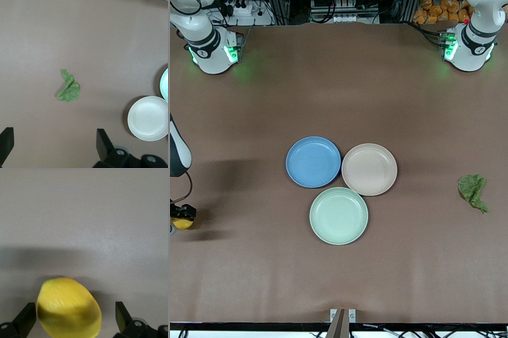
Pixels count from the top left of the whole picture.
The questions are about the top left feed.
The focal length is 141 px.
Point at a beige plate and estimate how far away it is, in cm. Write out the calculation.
Location: (150, 118)
Opposite edges: (150, 96), (150, 141)
Span in pixels = 141 − 96 = 45 px
Real span ≈ 19.9 cm
Depth = focal length × real span ÷ span in pixels = 141 × 19.9 ÷ 45 = 62.4 cm
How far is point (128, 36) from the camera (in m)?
0.600
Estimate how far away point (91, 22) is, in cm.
60.1
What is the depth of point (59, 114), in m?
0.634
